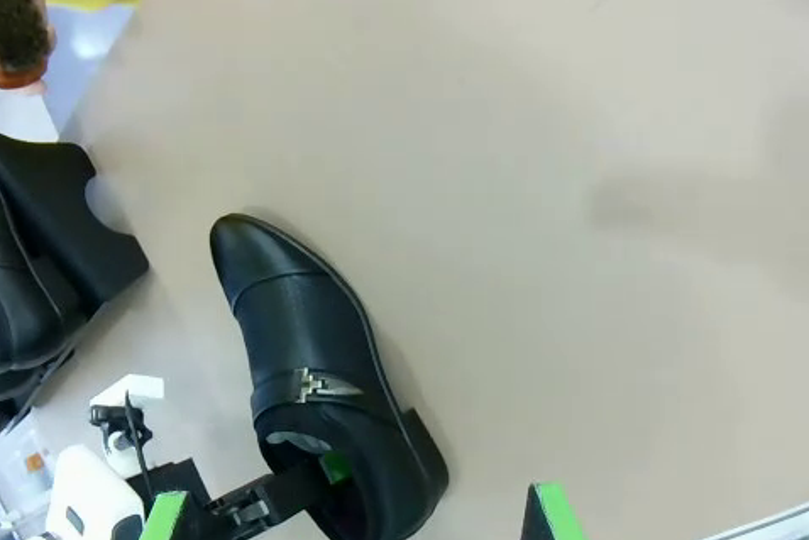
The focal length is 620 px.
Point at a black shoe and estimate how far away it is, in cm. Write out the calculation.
Pixel: (324, 400)
Endpoints: (253, 410), (374, 346)
Span in pixels = √((374 - 253)² + (410 - 346)²) = 137 px
Real span ≈ 9.5 cm
Depth = focal length · real span / span in pixels = 620 · 9.5 / 137 = 43.0 cm
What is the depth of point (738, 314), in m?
0.303
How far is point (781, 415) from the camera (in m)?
0.302
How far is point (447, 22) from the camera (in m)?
0.346
